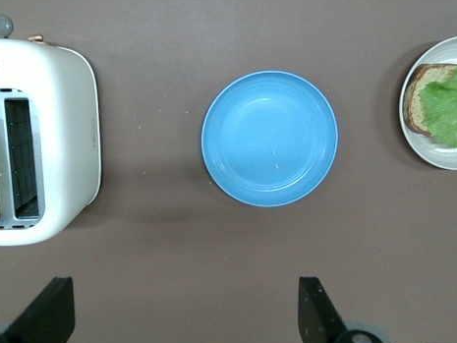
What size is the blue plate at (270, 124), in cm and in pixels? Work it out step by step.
Real span ~ 19.8 cm
Edge pixels: (201, 139), (337, 139)
Span in the image = 337 - 201 = 136 px
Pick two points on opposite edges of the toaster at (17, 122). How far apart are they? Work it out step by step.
Real span ~ 21.6 cm
Edge pixels: (10, 39), (28, 243)
Span in the image = sqrt((28 - 10)**2 + (243 - 39)**2) = 205 px
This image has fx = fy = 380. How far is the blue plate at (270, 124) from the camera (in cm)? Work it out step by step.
Depth = focal length * real span / span in the image = 380 * 19.8 / 136 = 55.3 cm
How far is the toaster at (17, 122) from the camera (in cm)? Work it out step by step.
Depth = focal length * real span / span in the image = 380 * 21.6 / 205 = 40.0 cm
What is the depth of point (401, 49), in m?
0.565
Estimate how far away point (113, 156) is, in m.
0.565
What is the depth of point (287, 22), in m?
0.550
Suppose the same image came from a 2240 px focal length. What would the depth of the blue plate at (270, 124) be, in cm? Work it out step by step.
Depth = focal length * real span / span in the image = 2240 * 19.8 / 136 = 326.1 cm
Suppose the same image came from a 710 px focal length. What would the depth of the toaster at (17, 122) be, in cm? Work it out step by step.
Depth = focal length * real span / span in the image = 710 * 21.6 / 205 = 74.8 cm
